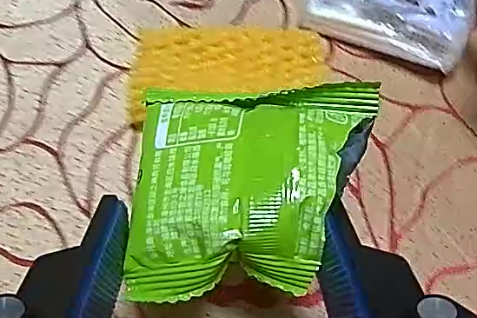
Prompt: Distance from the green snack wrapper seen at 241,178 to the white tissue packet seen at 362,2? Answer in a sentence.
Response: Taking depth into account, the white tissue packet seen at 362,2 and the green snack wrapper seen at 241,178 are 137 mm apart.

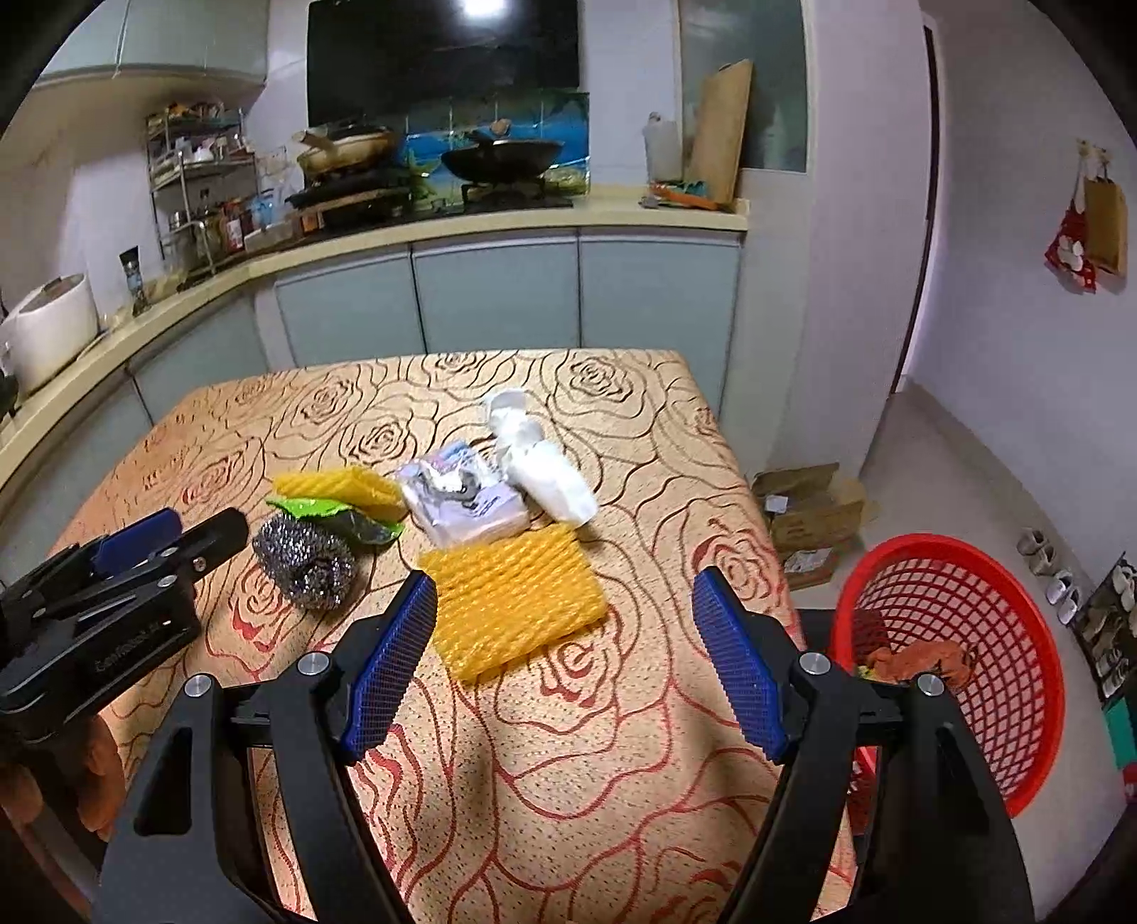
Prompt: Distance from the cardboard box seen at 815,508 to the white tissue seen at 531,463? Answer in a sentence.
Response: Taking depth into account, the white tissue seen at 531,463 and the cardboard box seen at 815,508 are 913 mm apart.

